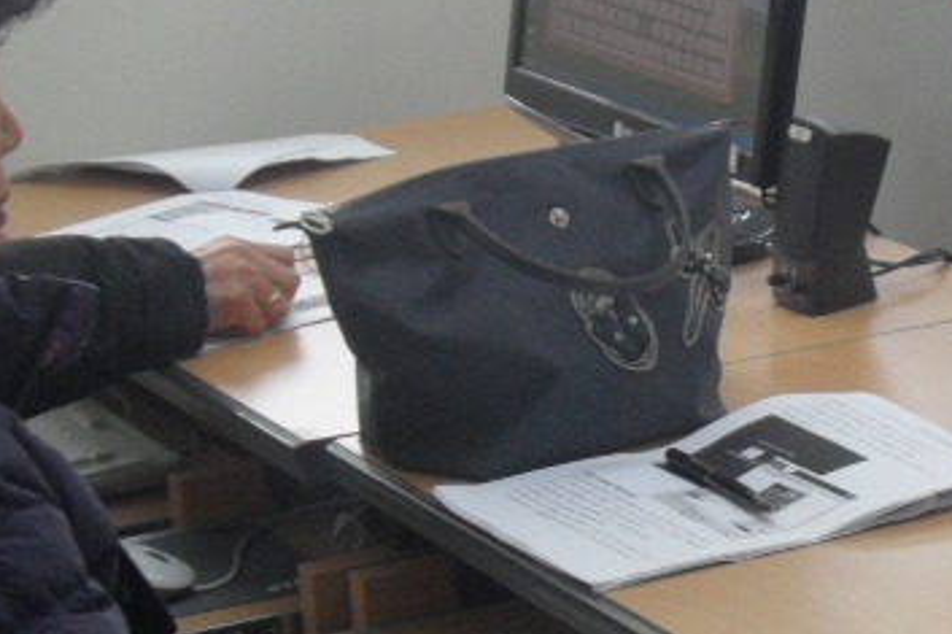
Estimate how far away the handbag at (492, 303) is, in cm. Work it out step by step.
Edges: (320, 274), (730, 274)
Real size ≈ 26.0 cm
Size in pixels = 730 − 320 = 410 px
Focal length ≈ 3990 px
Distance = focal length × real size ÷ size in pixels = 3990 × 26.0 ÷ 410 = 253.0 cm
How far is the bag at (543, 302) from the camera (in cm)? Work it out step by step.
Edges: (320, 275), (730, 275)
Real size ≈ 25.9 cm
Size in pixels = 730 − 320 = 410 px
Distance = focal length × real size ÷ size in pixels = 3990 × 25.9 ÷ 410 = 252.1 cm
